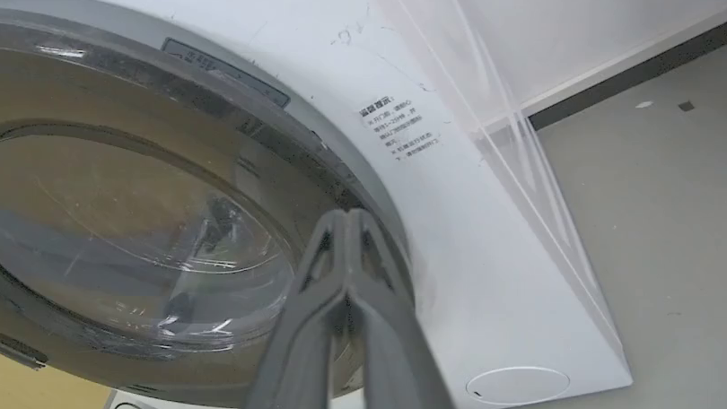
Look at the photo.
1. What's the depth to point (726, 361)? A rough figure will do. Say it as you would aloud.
forty-nine centimetres
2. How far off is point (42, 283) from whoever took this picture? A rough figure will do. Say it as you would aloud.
forty-four centimetres
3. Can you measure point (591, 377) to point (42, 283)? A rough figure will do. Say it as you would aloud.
sixty centimetres
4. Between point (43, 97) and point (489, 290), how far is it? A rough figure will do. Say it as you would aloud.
thirty-five centimetres
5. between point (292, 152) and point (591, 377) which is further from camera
point (591, 377)
